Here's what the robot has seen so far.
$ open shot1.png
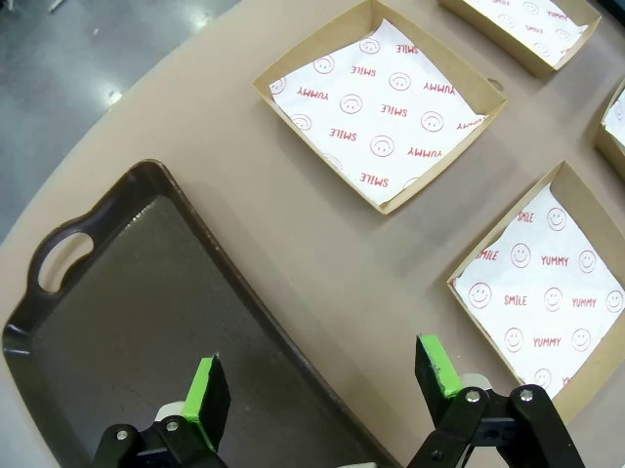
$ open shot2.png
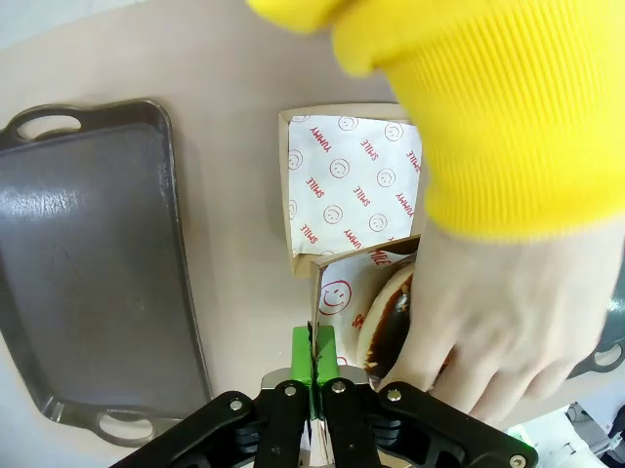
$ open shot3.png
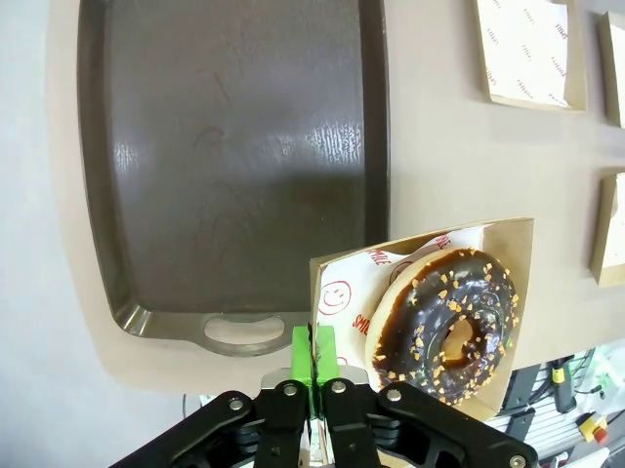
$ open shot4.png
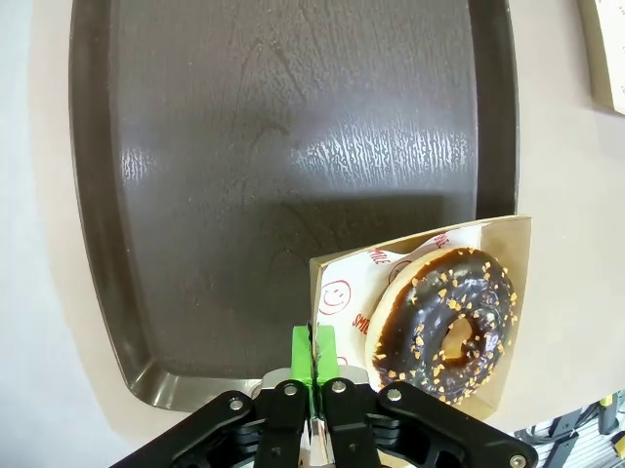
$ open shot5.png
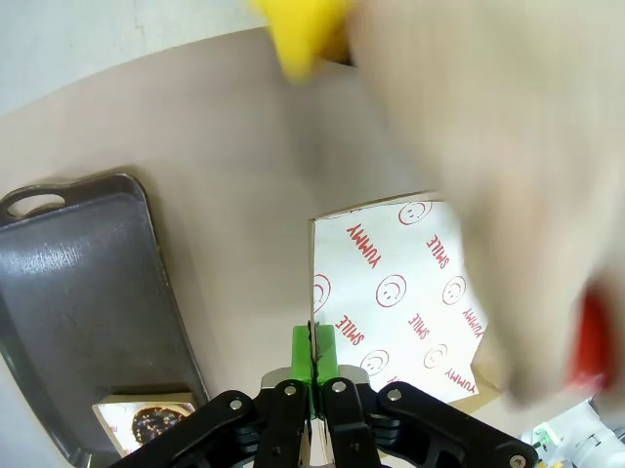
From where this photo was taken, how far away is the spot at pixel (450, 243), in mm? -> 154
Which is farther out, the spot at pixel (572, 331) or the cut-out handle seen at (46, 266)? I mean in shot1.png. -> cut-out handle seen at (46, 266)
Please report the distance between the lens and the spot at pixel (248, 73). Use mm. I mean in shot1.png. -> 285
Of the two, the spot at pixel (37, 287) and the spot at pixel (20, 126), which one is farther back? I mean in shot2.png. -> spot at pixel (37, 287)
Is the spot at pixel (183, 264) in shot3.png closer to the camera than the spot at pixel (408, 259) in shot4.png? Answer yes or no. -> no
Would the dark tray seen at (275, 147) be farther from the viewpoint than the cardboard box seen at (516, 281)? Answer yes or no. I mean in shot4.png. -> yes
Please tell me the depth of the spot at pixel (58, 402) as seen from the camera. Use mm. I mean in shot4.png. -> 284
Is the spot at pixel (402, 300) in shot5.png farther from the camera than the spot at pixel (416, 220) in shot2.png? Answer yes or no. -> no
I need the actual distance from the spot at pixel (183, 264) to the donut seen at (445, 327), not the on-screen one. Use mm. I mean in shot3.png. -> 271
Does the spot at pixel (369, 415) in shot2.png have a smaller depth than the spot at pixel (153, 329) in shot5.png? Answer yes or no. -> yes
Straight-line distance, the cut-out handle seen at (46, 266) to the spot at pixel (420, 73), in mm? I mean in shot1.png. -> 390
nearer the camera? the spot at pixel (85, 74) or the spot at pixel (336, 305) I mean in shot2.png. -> spot at pixel (336, 305)
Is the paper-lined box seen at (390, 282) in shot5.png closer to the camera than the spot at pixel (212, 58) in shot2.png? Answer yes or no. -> yes
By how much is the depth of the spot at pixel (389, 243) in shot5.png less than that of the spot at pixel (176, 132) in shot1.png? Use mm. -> 141
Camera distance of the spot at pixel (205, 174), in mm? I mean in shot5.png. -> 307
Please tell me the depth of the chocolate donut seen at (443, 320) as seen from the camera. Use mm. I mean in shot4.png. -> 153
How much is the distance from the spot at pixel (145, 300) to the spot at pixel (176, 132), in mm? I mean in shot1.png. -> 147
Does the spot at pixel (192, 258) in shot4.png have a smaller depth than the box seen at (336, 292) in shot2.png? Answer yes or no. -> no
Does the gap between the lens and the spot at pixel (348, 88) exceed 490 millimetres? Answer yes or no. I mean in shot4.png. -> no
